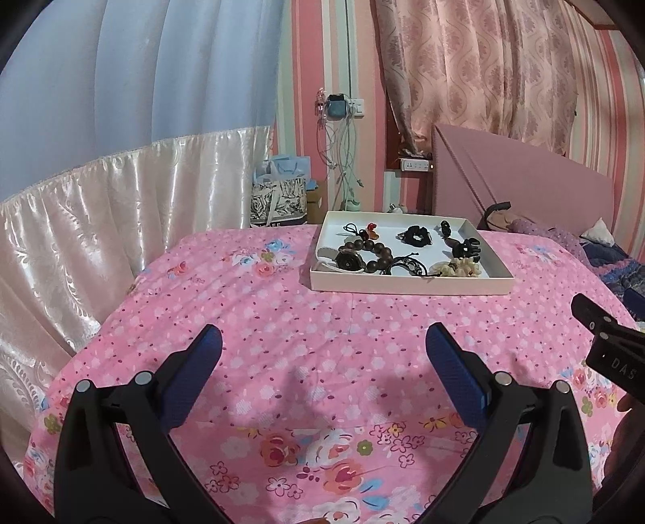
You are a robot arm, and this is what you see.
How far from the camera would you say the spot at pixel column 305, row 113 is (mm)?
It's about 1063 millimeters away.

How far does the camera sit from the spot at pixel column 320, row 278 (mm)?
Depth: 352 millimeters.

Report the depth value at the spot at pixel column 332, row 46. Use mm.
The camera is 876 millimeters from the spot at pixel column 332, row 46.

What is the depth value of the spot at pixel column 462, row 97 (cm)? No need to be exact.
It's about 93 centimeters away.

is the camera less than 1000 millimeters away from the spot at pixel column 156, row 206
Yes

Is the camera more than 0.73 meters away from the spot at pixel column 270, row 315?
No

